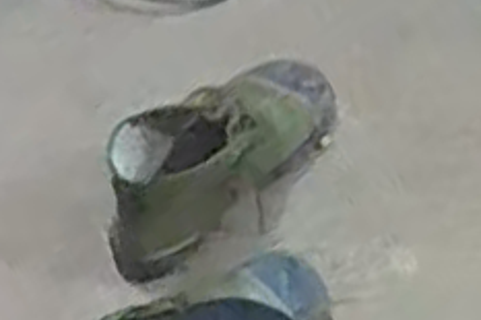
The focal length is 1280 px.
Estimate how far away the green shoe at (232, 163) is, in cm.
104.2
